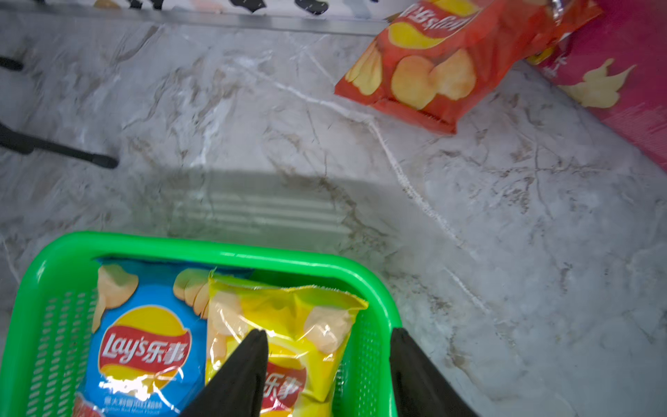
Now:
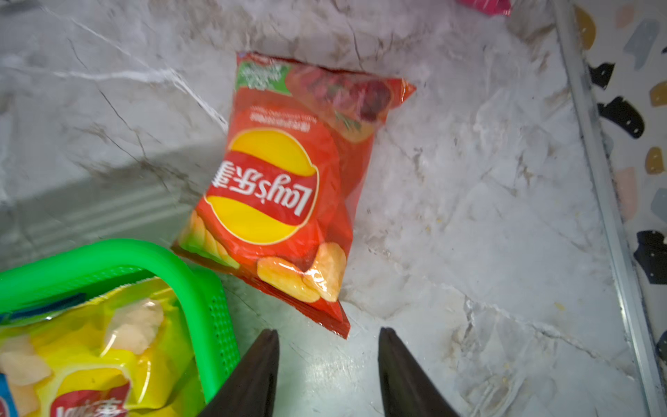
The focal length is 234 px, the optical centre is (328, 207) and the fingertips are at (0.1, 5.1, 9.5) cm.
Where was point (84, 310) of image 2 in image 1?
[279, 293]
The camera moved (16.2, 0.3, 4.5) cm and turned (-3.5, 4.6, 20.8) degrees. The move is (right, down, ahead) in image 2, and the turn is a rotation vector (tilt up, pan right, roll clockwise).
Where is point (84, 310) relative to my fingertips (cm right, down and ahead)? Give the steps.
Same point in image 1: (279, 293)
Lens distortion: small
Without the rotation = (279, 293) rotated by (3.5, -4.6, -20.8) degrees = (292, 293)
Shift in x = 292 - 84 = 208 px
Pixels from centre = 292 - 328 = -36 px
Depth = (focal length × move right - pixels from centre × move ahead) / shift = (234 × 16.2 - (-36) × 4.5) / 208 = (3790.8 - (-162)) / 208 = 3952.8 / 208 = 19.0 cm
Right of the camera ≈ -19.9 cm
Down from the camera ≈ 7.9 cm
Offset = (right, down, depth) - fingertips = (-19.9, 7.9, 19.0) - (0.1, 5.1, 9.5) = (-20.0, 2.8, 9.5) cm
Would closing now pinch that exact spot? no
